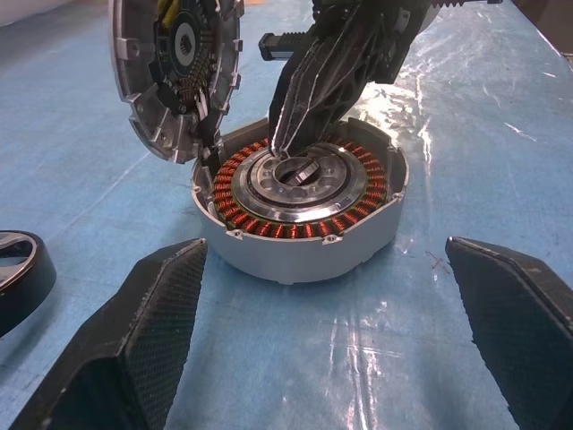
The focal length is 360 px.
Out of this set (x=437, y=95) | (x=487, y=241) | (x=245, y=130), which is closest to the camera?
(x=487, y=241)

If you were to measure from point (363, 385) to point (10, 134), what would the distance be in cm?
29.2

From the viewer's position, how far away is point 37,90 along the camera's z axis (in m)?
0.310

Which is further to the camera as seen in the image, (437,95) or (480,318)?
(437,95)

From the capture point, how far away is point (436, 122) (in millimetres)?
229

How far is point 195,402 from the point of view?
0.362ft

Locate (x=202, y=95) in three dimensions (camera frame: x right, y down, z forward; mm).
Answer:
(-38, -54, 153)

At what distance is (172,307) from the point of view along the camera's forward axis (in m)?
0.076

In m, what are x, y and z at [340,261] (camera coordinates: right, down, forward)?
(0.020, 0.016, 0.133)

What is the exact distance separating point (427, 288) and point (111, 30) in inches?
5.44

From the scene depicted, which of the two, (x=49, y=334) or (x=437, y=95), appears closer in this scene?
(x=49, y=334)

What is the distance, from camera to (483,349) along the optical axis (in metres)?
0.087

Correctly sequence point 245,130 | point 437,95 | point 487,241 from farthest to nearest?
1. point 437,95
2. point 245,130
3. point 487,241

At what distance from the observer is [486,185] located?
178mm

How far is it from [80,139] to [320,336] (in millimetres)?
218

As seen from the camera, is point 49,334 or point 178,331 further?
point 49,334

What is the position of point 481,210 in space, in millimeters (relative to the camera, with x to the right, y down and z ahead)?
(91, -4, 166)

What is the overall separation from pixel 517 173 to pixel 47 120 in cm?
32.2

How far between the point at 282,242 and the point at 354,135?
83 millimetres

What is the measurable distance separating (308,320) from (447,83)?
233mm

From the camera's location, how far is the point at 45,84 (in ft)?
1.050

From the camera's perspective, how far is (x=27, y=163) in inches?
8.70

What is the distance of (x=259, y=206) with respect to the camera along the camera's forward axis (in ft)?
0.465
